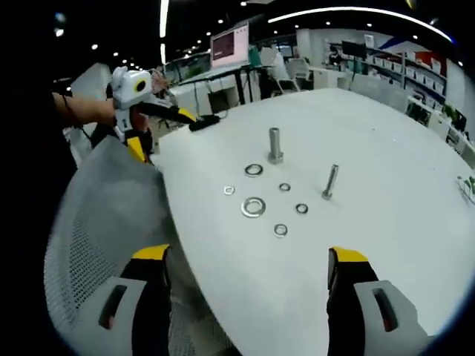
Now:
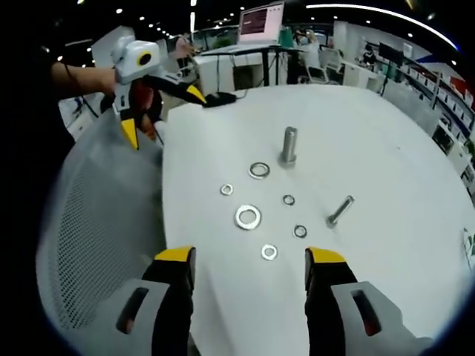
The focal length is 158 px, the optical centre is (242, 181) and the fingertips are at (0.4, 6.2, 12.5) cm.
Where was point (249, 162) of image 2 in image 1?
[244, 165]
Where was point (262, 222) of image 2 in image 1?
[266, 208]
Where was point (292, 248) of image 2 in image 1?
[298, 223]
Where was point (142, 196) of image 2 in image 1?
[148, 213]
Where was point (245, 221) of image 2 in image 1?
[252, 211]
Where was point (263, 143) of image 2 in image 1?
[252, 148]
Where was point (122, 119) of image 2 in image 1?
[126, 138]
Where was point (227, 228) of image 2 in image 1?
[237, 218]
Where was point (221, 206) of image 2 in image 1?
[227, 204]
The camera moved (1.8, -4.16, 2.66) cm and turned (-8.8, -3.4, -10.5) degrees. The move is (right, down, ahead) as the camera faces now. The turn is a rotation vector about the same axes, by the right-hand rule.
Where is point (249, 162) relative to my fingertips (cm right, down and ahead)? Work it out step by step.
Same point in image 1: (244, 165)
Lens distortion: small
With the camera's turn undone = (244, 165) rotated by (8.8, 3.4, 10.5) degrees = (259, 141)
Parallax in y = 141 − 162 = -21 px
Pixels from centre = 141 − 181 = -40 px
Depth = (focal length × move down − pixels from centre × move ahead) ÷ parallax = (158 × (-4.16) − (-40) × 2.66) ÷ (-21) = (-657.28 − (-106.4)) ÷ (-21) = -550.88 ÷ (-21) = 26.2 cm
Right of the camera ≈ 1.2 cm
Down from the camera ≈ -3.3 cm
Offset = (right, down, depth) − fingertips = (1.2, -3.3, 26.2) − (0.4, 6.2, 12.5) = (0.8, -9.5, 13.7) cm
Between the fingers? no
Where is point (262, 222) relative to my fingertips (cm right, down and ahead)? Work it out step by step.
Same point in image 1: (266, 208)
Lens distortion: small
With the camera's turn undone = (266, 208) rotated by (8.8, 3.4, 10.5) degrees = (272, 188)
Parallax in y = 188 − 222 = -34 px
Pixels from centre = 188 − 181 = 7 px
Depth = (focal length × move down − pixels from centre × move ahead) ÷ parallax = (158 × (-4.16) − 7 × 2.66) ÷ (-34) = (-657.28 − 18.62) ÷ (-34) = -675.9 ÷ (-34) = 19.9 cm
Right of the camera = (x − centre x) × depth ÷ focal length = (262 − 242) × 19.9 ÷ 158 = 2.5 cm
Down from the camera = (y − centre y) × depth ÷ focal length = (222 − 181) × 19.9 ÷ 158 = 5.2 cm
Offset = (right, down, depth) − fingertips = (2.5, 5.2, 19.9) − (0.4, 6.2, 12.5) = (2.1, -1.0, 7.4) cm
Between the fingers? no
